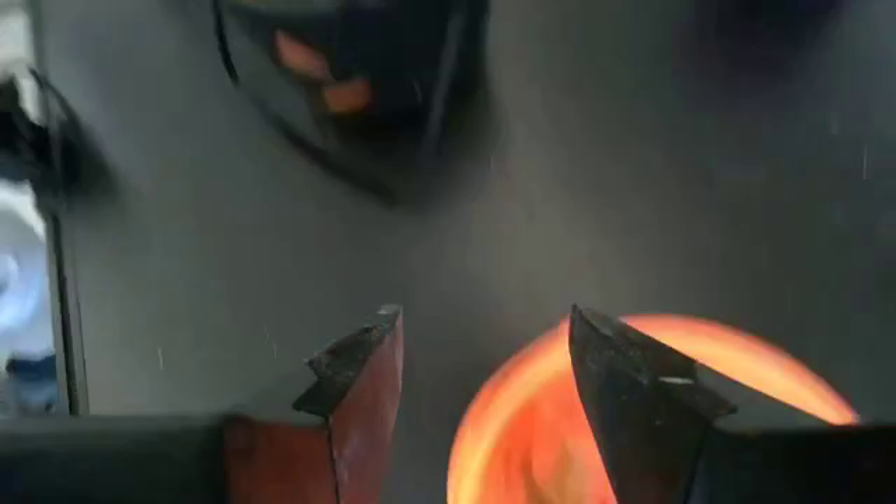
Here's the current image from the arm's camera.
Would a move to the left bring the gripper in line with the orange bowl at column 562, row 419? Write 1 for yes and 0 for no. Answer: 0
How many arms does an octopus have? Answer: An octopus has eight arms.
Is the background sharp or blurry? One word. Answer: Blurry
What's the approach distance from the fingertips to the orange bowl at column 562, row 419? Answer: 111 millimeters
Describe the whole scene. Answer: A wrist or gripper camera looks down at a dark grey surface, with two dark, reddish-sided jaws at the bottom. A bright orange round bowl sits partly behind the right jaw. A blurry black object with orange patches and a dark cord or strap is at the top, and pale items show at the left edge.
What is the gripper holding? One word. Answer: Nothing
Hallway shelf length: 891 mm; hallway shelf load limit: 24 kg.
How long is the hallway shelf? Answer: 891 mm
